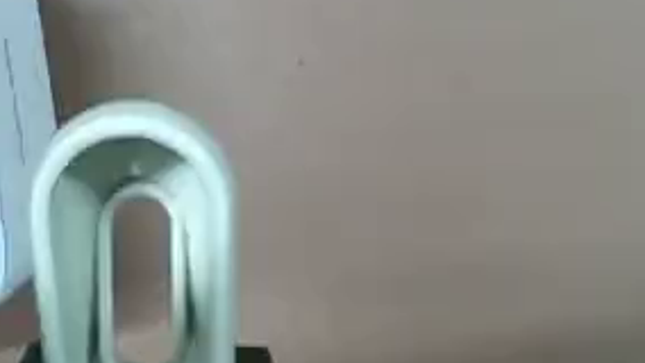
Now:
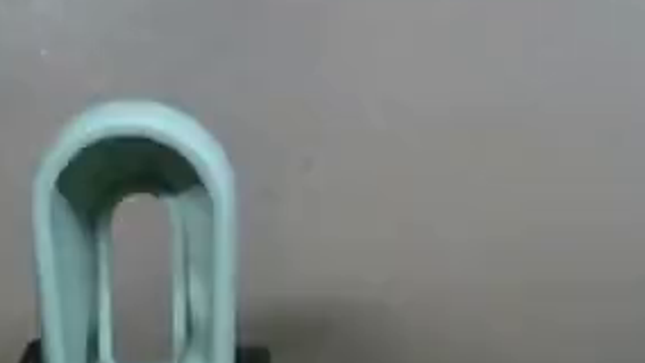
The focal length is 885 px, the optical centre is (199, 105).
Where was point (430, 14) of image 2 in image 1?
out of view
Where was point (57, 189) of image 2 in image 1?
moved
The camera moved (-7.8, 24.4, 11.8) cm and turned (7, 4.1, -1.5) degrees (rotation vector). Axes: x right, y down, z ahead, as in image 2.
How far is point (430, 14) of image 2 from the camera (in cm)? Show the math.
Match in image 1: out of view, so can't triangulate
Depth by eye ≈ 26.1 cm
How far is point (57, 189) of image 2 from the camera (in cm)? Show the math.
Match in image 1: it moved, so can't triangulate
Depth by eye ≈ 13.0 cm
